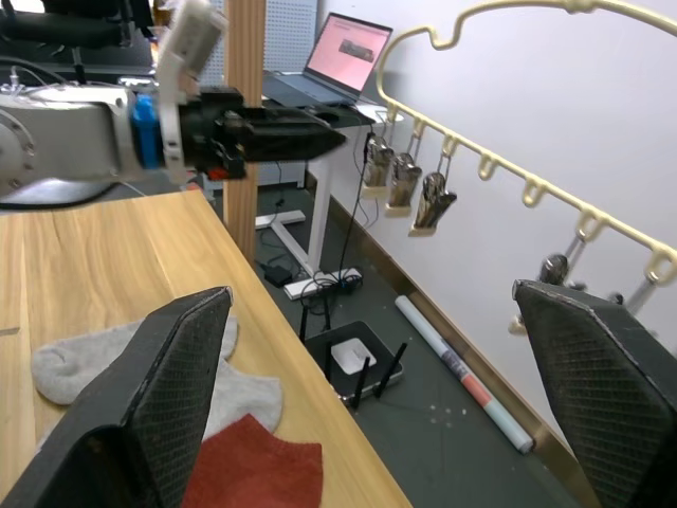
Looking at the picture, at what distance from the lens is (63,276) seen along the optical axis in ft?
1.518

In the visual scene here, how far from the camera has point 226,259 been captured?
533 millimetres

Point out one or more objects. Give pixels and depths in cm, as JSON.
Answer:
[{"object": "laptop", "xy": [354, 48], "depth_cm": 131.7}]

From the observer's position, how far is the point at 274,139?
0.957ft

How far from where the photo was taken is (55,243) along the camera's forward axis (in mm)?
507

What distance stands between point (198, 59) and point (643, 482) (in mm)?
279

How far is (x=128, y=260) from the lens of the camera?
0.503m

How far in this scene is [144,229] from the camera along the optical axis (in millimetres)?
562

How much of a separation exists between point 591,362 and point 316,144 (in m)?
0.265

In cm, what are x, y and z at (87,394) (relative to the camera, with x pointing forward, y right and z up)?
(6.1, -3.8, -2.2)

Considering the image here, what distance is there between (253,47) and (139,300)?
0.328m

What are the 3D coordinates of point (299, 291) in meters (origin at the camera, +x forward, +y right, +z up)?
(1.386, -0.133, -0.135)

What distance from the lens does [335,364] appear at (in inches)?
45.79

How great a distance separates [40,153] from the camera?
9.72 inches

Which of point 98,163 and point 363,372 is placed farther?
point 363,372

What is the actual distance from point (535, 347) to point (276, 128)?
242mm

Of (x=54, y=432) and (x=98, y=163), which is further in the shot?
(x=98, y=163)

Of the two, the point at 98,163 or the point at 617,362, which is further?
the point at 98,163
